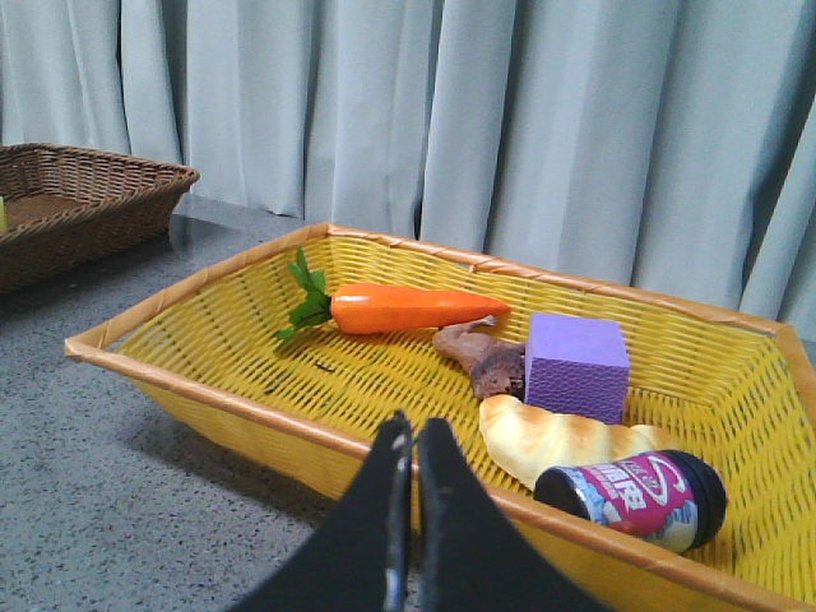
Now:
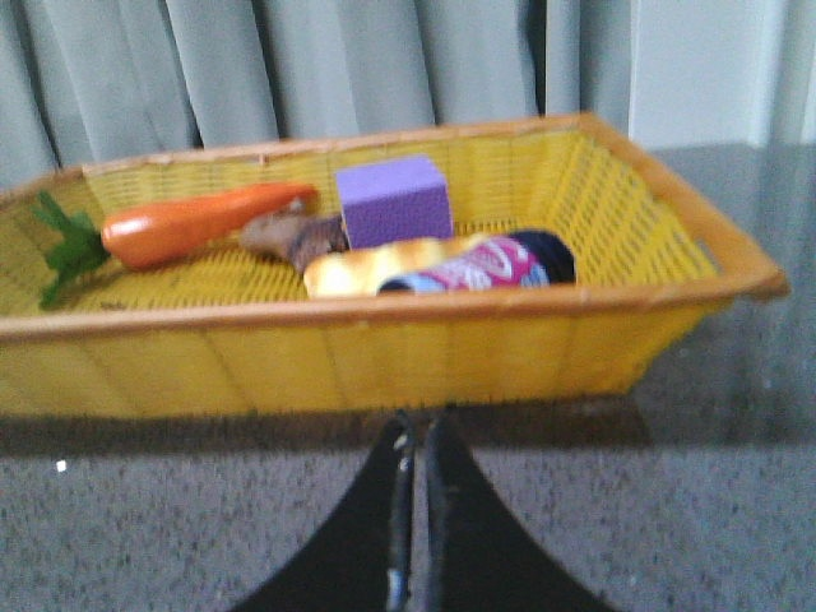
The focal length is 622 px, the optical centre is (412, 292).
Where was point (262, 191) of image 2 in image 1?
[464, 299]
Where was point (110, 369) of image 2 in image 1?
[330, 466]
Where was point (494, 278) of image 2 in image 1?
[649, 500]
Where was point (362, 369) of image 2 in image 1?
hidden
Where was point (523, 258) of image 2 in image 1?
[680, 487]
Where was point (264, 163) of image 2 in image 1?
[473, 270]
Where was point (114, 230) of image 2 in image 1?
[341, 300]
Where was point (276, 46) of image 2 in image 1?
[510, 149]
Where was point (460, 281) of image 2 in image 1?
[619, 495]
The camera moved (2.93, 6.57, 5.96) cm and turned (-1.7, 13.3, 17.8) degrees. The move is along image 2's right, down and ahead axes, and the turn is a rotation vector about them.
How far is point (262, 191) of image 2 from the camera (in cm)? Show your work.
Same point in image 1: (464, 299)
Lens distortion: small
With the camera's turn undone = (464, 299) rotated by (1.7, -13.3, -17.8) degrees = (318, 287)
Disparity in y = 287 - 191 = 96 px
Pixels from centre = 287 - 292 = -5 px
Depth = (focal length * move down - pixels from centre * move ahead) / disparity = (622 * 6.57 - (-5) * 5.96) / 96 = (4086.54 - (-29.8)) / 96 = 4116.34 / 96 = 42.9 cm
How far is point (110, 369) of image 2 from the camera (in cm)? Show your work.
Same point in image 1: (330, 466)
Lens distortion: small
With the camera's turn undone = (330, 466) rotated by (1.7, -13.3, -17.8) degrees = (238, 495)
Disparity in x = 238 - 110 = 128 px
Pixels from centre = 238 - 412 = -174 px
Depth = (focal length * move right - pixels from centre * move ahead) / disparity = (622 * 2.93 - (-174) * 5.96) / 128 = (1822.46 - (-1037.04)) / 128 = 2859.5 / 128 = 22.3 cm
